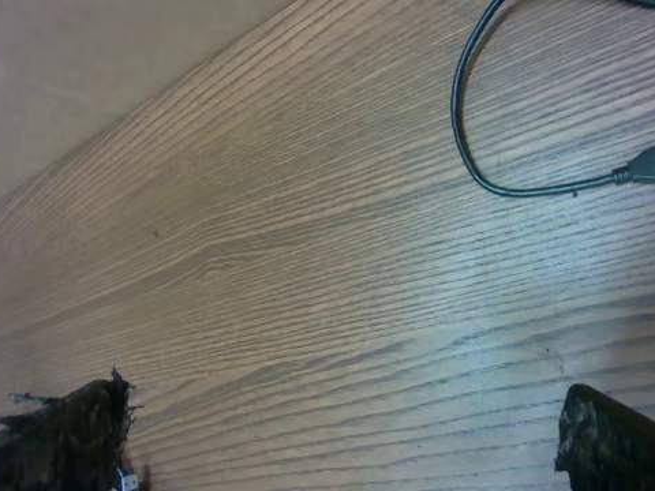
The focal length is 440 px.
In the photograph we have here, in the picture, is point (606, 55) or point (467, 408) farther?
point (467, 408)

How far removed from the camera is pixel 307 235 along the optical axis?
31.1 cm

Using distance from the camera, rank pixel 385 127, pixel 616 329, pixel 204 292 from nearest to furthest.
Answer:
1. pixel 616 329
2. pixel 385 127
3. pixel 204 292

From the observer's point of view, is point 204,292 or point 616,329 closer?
point 616,329

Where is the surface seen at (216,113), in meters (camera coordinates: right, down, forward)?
(-0.090, -0.107, 0.363)

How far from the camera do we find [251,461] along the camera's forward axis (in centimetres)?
33.2

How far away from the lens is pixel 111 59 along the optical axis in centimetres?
36.0

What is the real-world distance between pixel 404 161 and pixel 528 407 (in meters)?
0.156

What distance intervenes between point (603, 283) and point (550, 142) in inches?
3.05

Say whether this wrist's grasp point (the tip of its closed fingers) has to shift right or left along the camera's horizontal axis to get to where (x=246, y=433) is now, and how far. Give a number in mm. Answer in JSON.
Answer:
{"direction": "left", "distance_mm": 65}

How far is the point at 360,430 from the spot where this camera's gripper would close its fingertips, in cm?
20.7

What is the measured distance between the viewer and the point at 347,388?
290 millimetres

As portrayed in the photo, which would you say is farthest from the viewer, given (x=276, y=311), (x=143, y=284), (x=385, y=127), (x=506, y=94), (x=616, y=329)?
(x=143, y=284)

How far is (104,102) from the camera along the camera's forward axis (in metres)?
0.410

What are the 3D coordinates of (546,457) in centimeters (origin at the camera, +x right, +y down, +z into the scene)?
(11.5, 11.1, 22.5)

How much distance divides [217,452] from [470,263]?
247 millimetres

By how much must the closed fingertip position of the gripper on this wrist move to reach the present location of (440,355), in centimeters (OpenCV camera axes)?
(6.2, 3.0, 16.2)

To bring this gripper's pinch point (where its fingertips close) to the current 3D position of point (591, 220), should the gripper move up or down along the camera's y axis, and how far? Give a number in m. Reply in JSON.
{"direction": "up", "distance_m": 0.047}

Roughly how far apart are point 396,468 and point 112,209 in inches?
13.57

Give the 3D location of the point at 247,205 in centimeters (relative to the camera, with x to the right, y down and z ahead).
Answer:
(-6.0, -3.1, 34.2)

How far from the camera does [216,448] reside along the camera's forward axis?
0.351 m

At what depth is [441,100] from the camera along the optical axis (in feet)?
0.858

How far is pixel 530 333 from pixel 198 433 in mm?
270

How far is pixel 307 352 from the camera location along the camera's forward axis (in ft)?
1.009

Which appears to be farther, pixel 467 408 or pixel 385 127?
pixel 385 127

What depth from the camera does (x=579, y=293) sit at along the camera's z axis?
21.9 centimetres

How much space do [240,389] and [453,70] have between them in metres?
0.268
